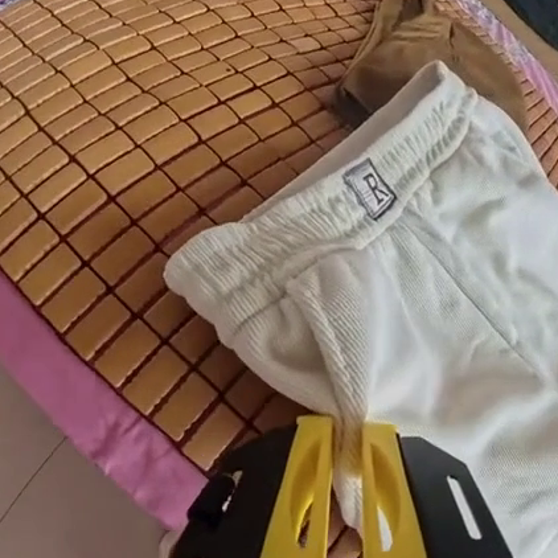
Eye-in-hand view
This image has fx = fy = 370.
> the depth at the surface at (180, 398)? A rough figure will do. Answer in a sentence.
The surface at (180, 398) sits 0.22 m from the camera.
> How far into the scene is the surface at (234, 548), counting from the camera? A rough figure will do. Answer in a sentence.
The depth of the surface at (234, 548) is 0.06 m.
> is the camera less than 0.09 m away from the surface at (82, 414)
no
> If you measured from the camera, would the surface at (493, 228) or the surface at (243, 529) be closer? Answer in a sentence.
Measured from the camera, the closer of the surface at (493, 228) and the surface at (243, 529) is the surface at (243, 529).
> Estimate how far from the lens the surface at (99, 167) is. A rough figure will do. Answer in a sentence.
Looking through the camera, the surface at (99, 167) is about 0.26 m away.
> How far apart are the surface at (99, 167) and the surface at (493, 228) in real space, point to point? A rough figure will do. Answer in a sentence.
Going straight from the surface at (99, 167) to the surface at (493, 228) covers 0.33 m.
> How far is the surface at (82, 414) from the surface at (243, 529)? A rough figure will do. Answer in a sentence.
The 3D distance between the surface at (82, 414) and the surface at (243, 529) comes to 0.19 m.
